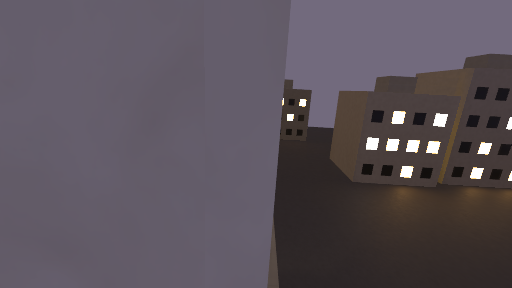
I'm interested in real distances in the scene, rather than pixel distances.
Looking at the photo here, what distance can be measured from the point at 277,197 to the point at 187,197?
2074.8 centimetres

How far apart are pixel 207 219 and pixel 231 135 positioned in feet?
0.52

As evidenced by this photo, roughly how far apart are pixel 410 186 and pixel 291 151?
661.33 inches

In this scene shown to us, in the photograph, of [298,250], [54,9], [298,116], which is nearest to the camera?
[54,9]

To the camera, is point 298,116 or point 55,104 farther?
point 298,116

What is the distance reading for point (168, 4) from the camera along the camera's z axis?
30.4 cm

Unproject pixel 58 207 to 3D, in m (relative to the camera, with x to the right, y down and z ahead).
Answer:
(-0.355, 0.114, 0.389)

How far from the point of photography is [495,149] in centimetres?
2465.7

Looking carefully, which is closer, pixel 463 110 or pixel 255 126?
pixel 255 126

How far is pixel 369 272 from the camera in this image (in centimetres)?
1235.9

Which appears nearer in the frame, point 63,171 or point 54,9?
point 54,9

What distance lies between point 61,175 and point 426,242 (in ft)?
67.11

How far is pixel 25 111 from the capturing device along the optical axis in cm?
34.8

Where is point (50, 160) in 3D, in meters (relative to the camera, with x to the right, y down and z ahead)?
(-0.348, 0.028, 0.367)

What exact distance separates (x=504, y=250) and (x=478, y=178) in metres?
14.45

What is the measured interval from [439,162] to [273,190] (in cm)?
3137.7

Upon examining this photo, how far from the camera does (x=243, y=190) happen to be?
369 mm

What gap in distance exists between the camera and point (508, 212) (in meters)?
20.04

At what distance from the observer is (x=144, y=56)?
0.32 m

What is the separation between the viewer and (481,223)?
17.98m

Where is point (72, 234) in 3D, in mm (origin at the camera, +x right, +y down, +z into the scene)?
(-340, 168, 402)

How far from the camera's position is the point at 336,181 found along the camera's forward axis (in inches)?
980.41

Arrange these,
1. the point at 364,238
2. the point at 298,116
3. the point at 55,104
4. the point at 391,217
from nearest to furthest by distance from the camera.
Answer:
1. the point at 55,104
2. the point at 364,238
3. the point at 391,217
4. the point at 298,116
